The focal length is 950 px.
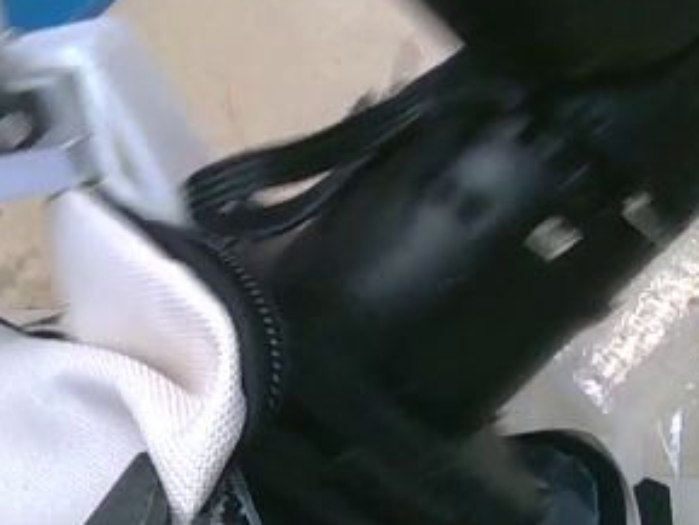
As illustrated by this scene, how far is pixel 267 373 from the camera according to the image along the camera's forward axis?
0.152 m

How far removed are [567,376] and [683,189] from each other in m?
0.240

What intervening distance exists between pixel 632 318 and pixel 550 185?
0.260 metres

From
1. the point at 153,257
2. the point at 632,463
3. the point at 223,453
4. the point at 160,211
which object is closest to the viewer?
the point at 223,453

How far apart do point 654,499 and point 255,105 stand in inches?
10.68

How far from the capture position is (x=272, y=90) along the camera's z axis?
498 millimetres

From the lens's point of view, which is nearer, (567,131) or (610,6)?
(610,6)

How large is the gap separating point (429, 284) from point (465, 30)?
0.149 ft

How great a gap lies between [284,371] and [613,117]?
0.068 meters

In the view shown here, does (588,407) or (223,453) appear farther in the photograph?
(588,407)

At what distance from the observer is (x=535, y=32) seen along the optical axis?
0.144 m

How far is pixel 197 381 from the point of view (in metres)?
0.145

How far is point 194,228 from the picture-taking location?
0.578 feet

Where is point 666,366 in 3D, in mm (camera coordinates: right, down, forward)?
(128, 43, 398)

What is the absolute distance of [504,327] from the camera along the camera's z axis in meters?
0.176

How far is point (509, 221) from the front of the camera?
16.8 centimetres

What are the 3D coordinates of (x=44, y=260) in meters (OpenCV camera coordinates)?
(-0.158, -0.001, 0.476)

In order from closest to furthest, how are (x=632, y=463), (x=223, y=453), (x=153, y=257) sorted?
1. (x=223, y=453)
2. (x=153, y=257)
3. (x=632, y=463)

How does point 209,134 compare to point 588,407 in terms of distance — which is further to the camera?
point 209,134

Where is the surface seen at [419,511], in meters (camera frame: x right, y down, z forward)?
(0.013, 0.047, 0.179)

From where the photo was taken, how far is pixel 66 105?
171 mm

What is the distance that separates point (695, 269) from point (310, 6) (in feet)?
0.796

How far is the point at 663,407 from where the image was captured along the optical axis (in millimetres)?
390
